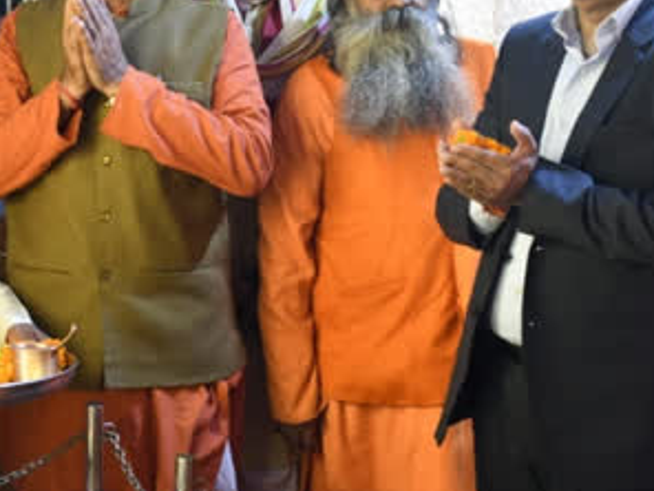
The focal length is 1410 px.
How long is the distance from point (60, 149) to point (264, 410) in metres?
1.06

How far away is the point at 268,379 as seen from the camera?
389 centimetres

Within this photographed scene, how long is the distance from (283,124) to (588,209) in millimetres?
1247

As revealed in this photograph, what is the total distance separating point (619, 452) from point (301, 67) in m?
1.54

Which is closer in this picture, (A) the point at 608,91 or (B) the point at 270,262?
(A) the point at 608,91

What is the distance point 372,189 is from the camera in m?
3.71

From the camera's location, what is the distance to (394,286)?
3.68 metres

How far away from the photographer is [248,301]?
158 inches

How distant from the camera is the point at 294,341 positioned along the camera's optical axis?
3.79 meters

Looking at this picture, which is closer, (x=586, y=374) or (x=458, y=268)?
(x=586, y=374)

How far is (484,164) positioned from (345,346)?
3.34 feet

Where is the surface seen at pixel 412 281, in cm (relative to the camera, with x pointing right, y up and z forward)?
(22, -9, 366)

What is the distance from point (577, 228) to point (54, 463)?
157 centimetres

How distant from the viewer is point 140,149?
3.45 m

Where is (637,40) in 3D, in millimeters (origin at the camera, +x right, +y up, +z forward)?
(643, 423, 2911)

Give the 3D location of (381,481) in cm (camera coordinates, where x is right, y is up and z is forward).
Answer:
(14, -62, 373)

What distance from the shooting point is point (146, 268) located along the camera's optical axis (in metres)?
3.47

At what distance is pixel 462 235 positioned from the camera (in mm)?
3157

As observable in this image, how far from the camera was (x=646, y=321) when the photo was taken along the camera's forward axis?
2.88 m

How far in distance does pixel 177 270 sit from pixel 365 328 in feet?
1.73
